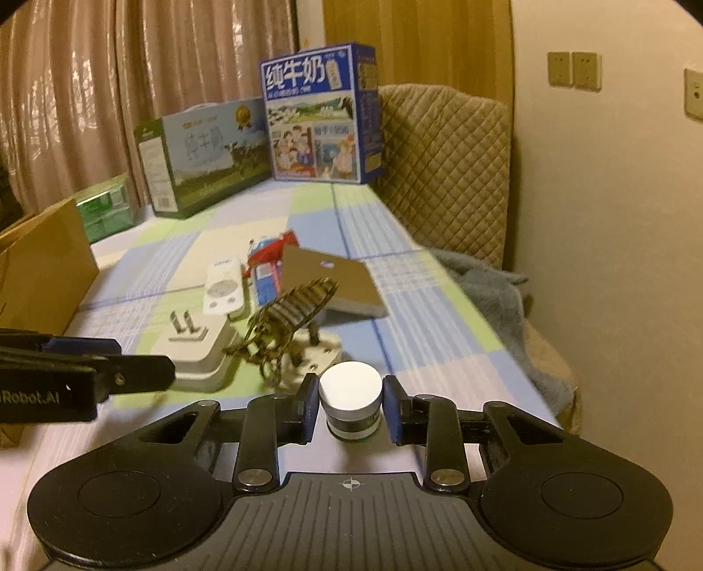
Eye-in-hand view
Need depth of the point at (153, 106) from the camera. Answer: about 110.5 cm
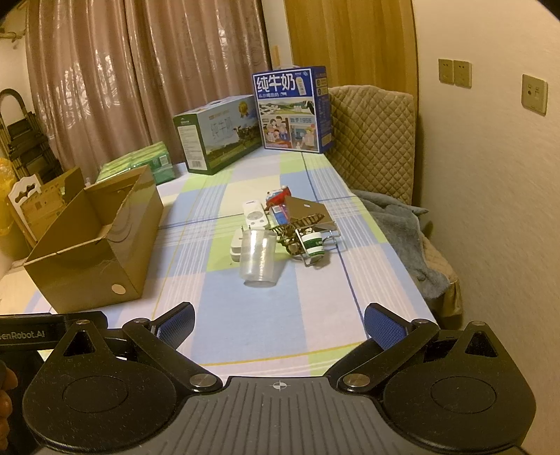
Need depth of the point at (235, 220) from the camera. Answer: about 54.8 cm
